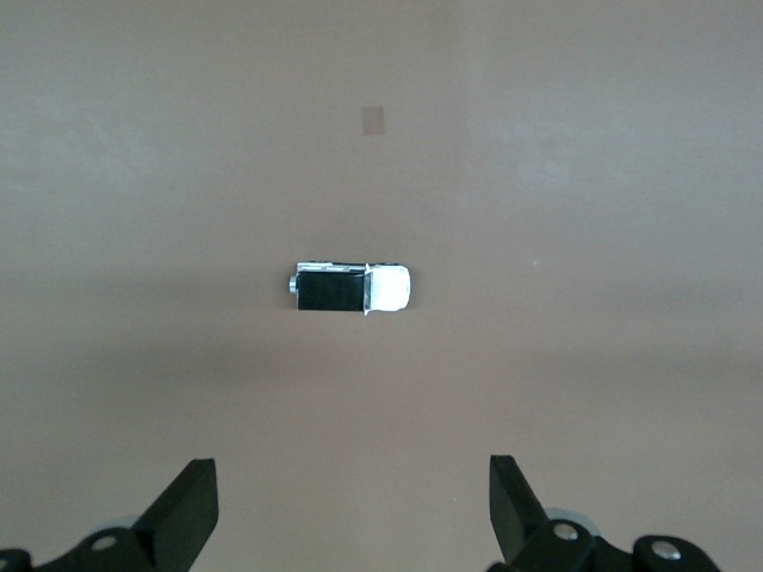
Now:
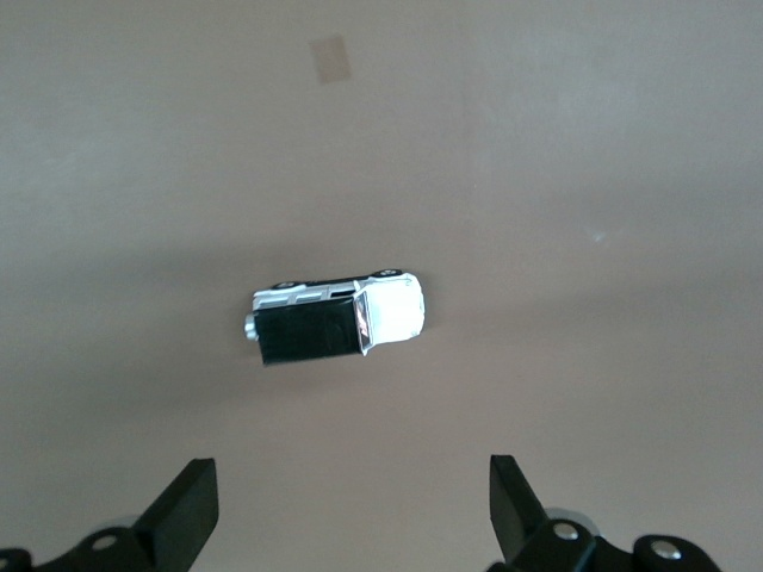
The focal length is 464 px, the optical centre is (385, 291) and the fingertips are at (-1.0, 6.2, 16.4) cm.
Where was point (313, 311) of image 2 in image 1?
[337, 277]
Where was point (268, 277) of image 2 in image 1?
[308, 255]
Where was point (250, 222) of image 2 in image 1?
[302, 216]
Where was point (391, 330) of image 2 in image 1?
[385, 301]
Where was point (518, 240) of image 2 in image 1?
[480, 255]
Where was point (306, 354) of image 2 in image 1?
[328, 307]
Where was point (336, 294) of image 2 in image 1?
[353, 270]
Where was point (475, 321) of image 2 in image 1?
[444, 307]
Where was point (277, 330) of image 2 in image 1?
[311, 287]
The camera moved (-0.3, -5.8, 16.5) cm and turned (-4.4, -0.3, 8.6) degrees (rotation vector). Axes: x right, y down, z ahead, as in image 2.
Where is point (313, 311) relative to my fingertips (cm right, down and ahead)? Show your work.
Same point in image 1: (337, 277)
Lens distortion: small
Without the rotation = (337, 277) rotated by (4.4, 0.3, -8.6) degrees = (335, 249)
Shift in y = 249 - 311 = -62 px
Pixels from centre = 249 - 291 = -42 px
Depth = (focal length * move down - pixels from centre * move ahead) / shift = (464 * (-5.8) - (-42) * 16.5) / (-62) = (-2691.2 - (-693)) / (-62) = -1998.2 / (-62) = 32.2 cm
Right of the camera = (x - centre x) * depth / focal length = (313 - 385) * 32.2 / 464 = -5.0 cm
Down from the camera = (y - centre y) * depth / focal length = (311 - 291) * 32.2 / 464 = 1.4 cm
From the fingertips = (right, down, depth) - fingertips = (-5.0, 1.4, 32.2) - (-1.0, 6.2, 16.4) = (-4.0, -4.8, 15.8) cm
Between the fingers? no
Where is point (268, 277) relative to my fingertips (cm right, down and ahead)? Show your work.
Same point in image 1: (308, 255)
Lens distortion: small
Without the rotation = (308, 255) rotated by (4.4, 0.3, -8.6) degrees = (303, 231)
Shift in y = 231 - 277 = -46 px
Pixels from centre = 231 - 291 = -60 px
Depth = (focal length * move down - pixels from centre * move ahead) / shift = (464 * (-5.8) - (-60) * 16.5) / (-46) = (-2691.2 - (-990)) / (-46) = -1701.2 / (-46) = 37.0 cm
Right of the camera = (x - centre x) * depth / focal length = (268 - 385) * 37.0 / 464 = -9.3 cm
Down from the camera = (y - centre y) * depth / focal length = (277 - 291) * 37.0 / 464 = -1.1 cm
From the fingertips = (right, down, depth) - fingertips = (-9.3, -1.1, 37.0) - (-1.0, 6.2, 16.4) = (-8.3, -7.3, 20.6) cm
Between the fingers? no
